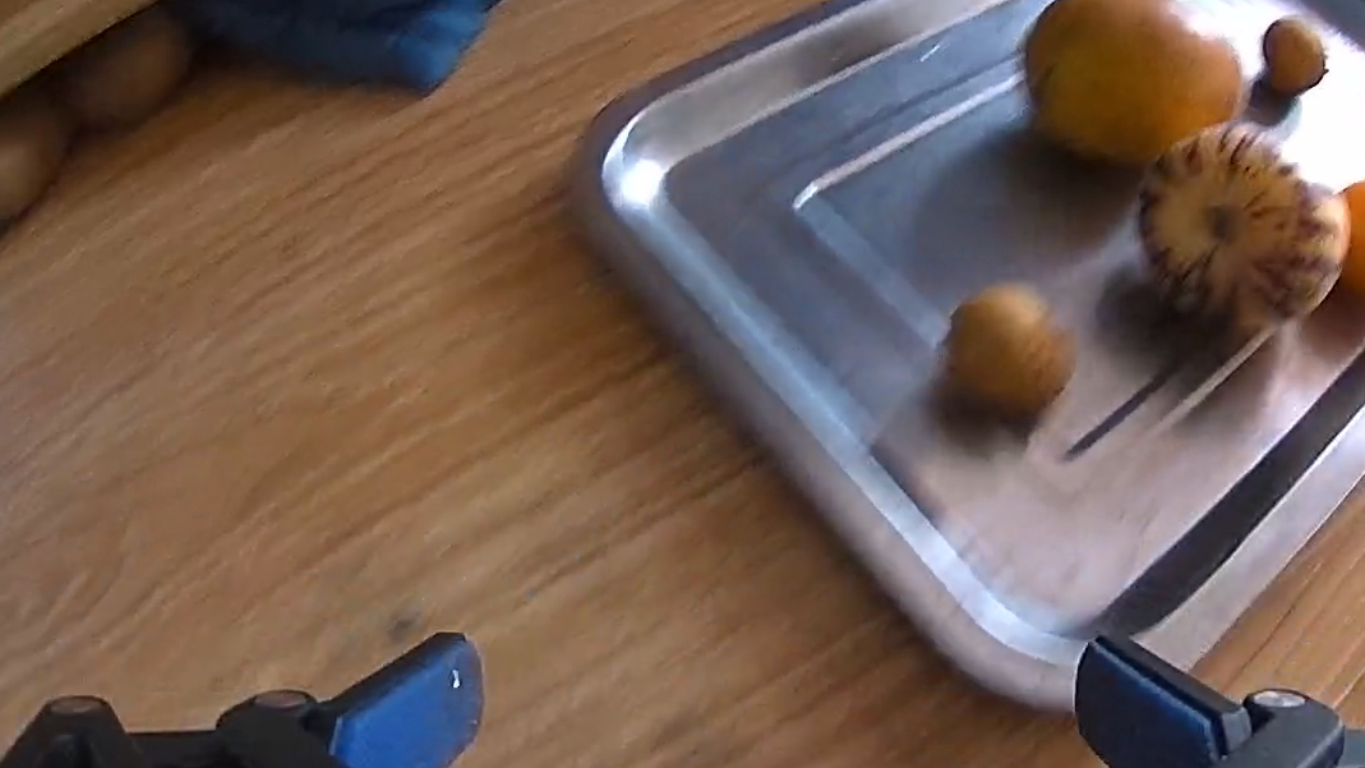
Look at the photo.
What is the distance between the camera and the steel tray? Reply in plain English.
From the lens, the steel tray is about 25.3cm away.
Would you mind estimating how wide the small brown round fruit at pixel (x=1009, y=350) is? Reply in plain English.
Side to side, the width of the small brown round fruit at pixel (x=1009, y=350) is about 3.0cm.
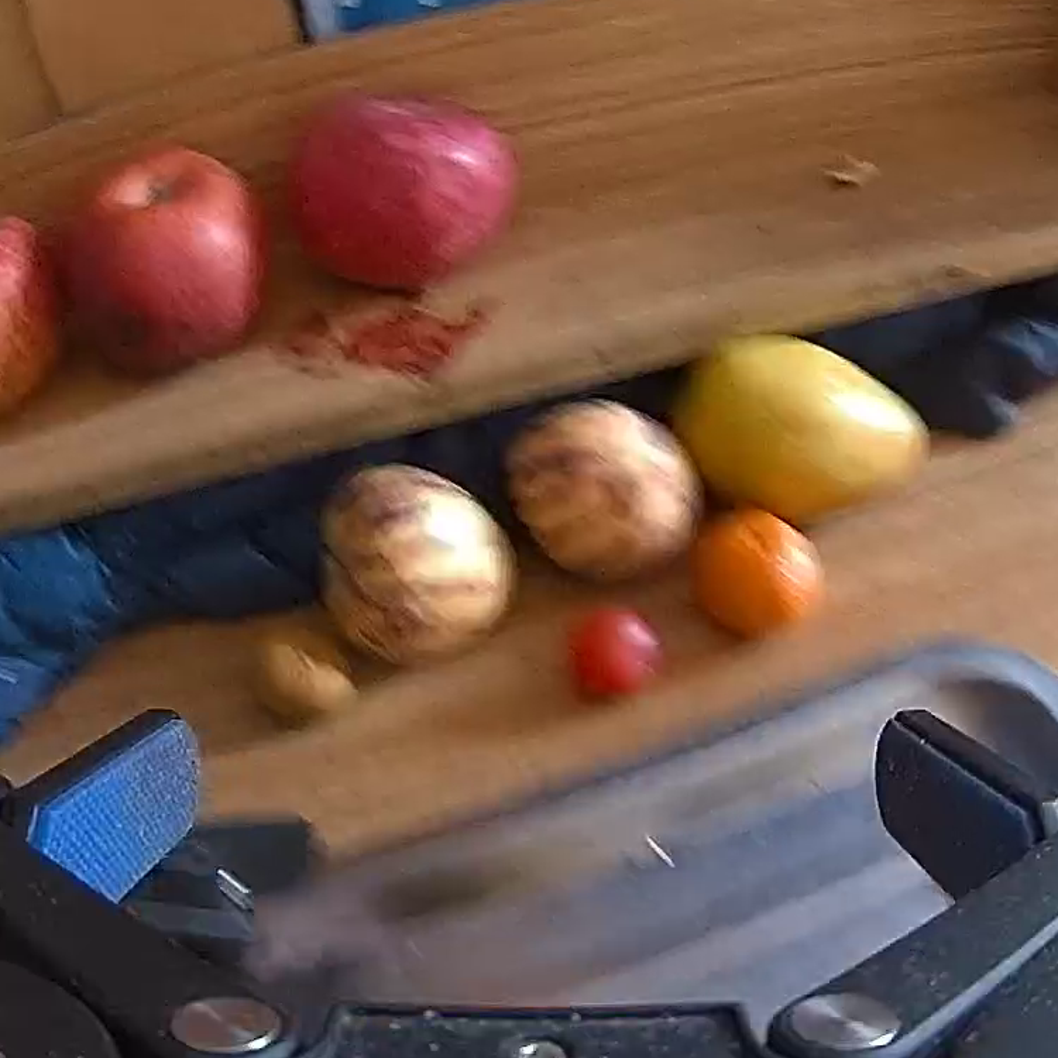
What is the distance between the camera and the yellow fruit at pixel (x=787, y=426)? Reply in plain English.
From the lens, the yellow fruit at pixel (x=787, y=426) is about 29.1cm away.
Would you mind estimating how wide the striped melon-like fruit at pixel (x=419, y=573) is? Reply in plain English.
Side to side, the width of the striped melon-like fruit at pixel (x=419, y=573) is about 5.2cm.
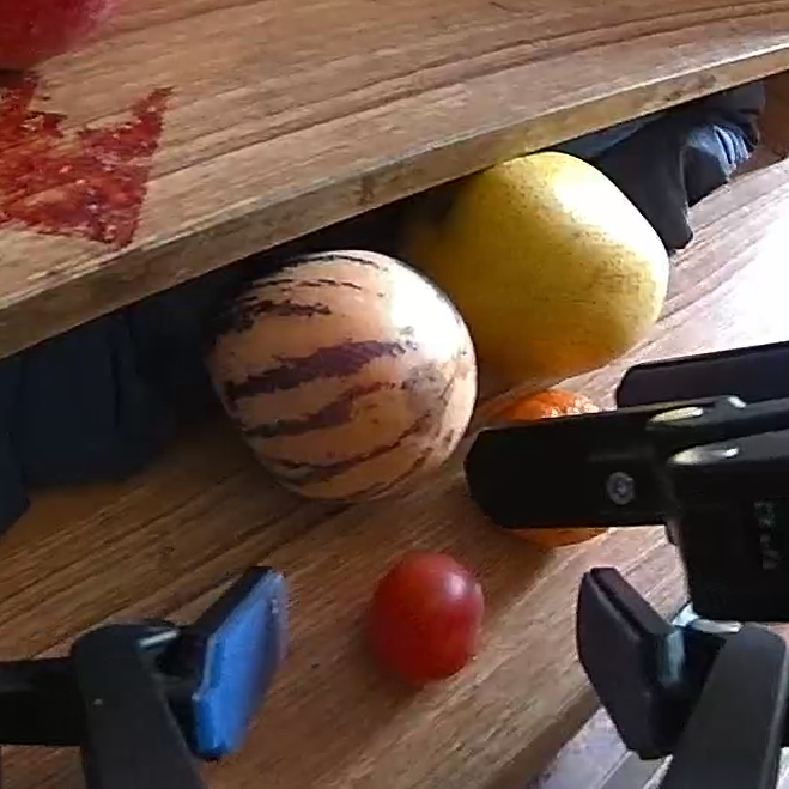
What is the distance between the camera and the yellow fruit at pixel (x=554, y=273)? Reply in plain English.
From the lens, the yellow fruit at pixel (x=554, y=273) is about 18.5cm away.
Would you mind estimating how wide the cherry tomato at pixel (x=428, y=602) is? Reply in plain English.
Side to side, the width of the cherry tomato at pixel (x=428, y=602) is about 2.1cm.
